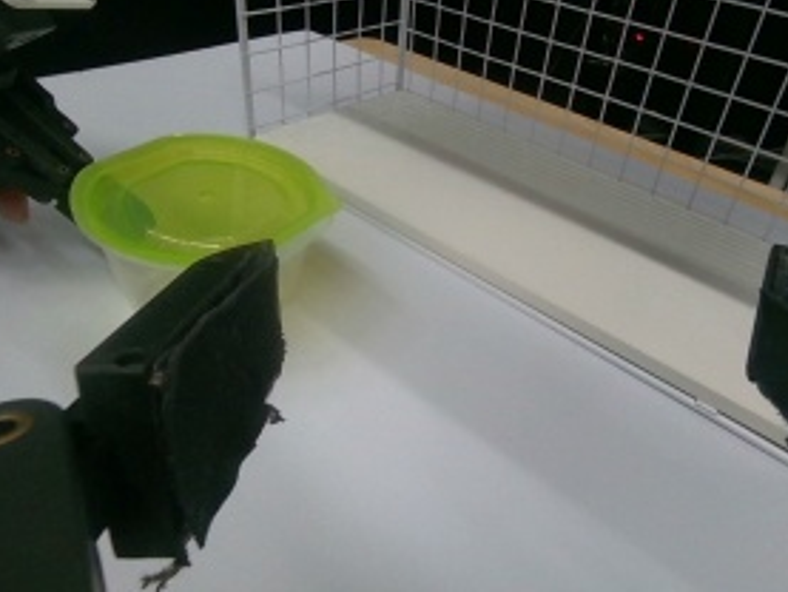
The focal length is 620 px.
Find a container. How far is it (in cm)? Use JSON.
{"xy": [200, 209], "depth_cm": 30.5}
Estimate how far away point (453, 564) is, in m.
0.21
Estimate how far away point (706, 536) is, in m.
0.23
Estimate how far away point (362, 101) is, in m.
0.51
